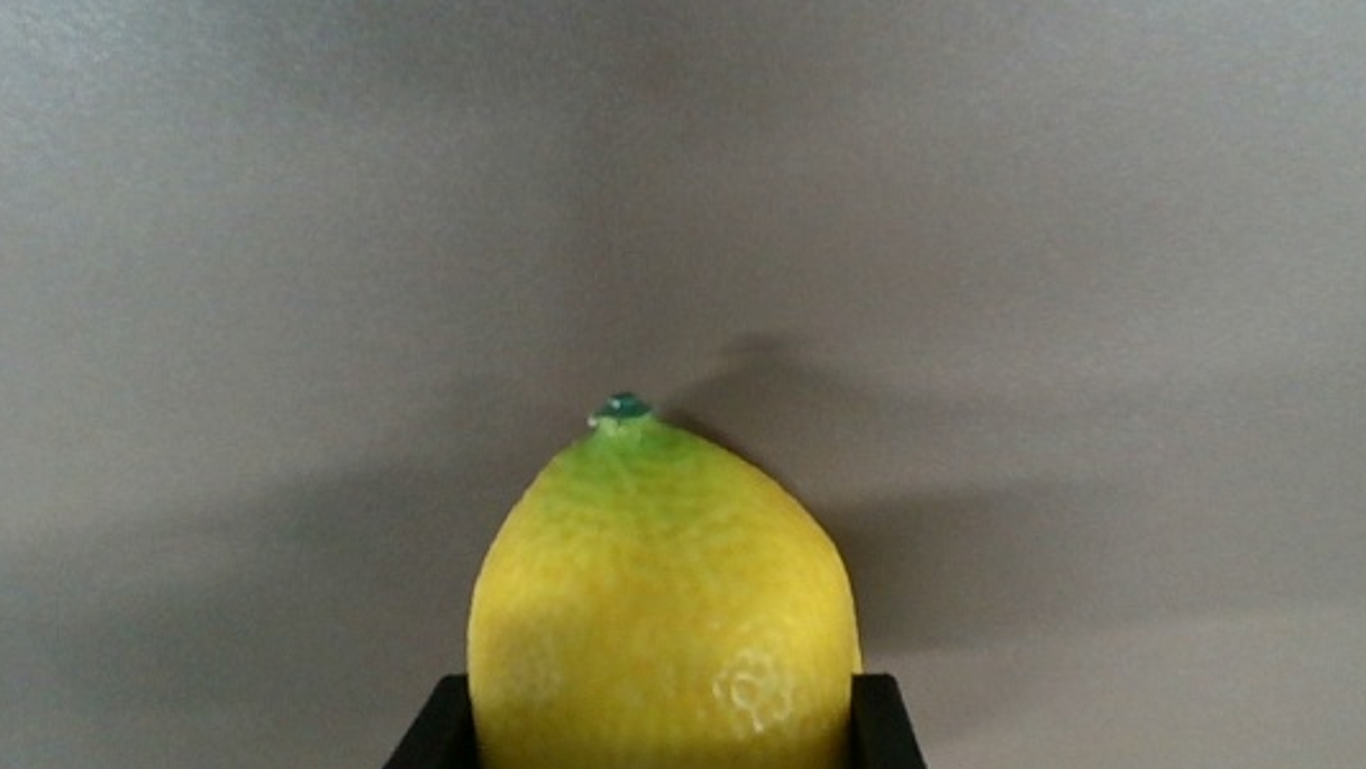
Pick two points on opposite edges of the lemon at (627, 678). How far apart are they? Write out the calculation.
Actual span ≈ 5.5 cm
Opposite edges: (470, 678), (849, 678)
Span in pixels = 849 - 470 = 379 px
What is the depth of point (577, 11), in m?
0.14
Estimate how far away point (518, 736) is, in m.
0.13
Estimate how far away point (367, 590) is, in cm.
19.0
